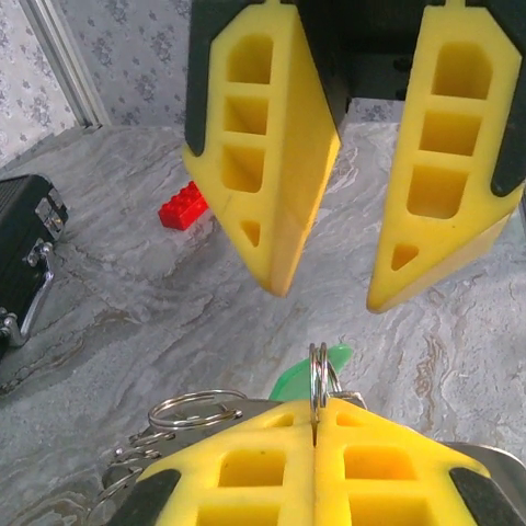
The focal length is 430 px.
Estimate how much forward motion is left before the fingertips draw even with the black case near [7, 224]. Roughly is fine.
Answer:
~12 inches
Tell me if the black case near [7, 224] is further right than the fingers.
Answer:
No
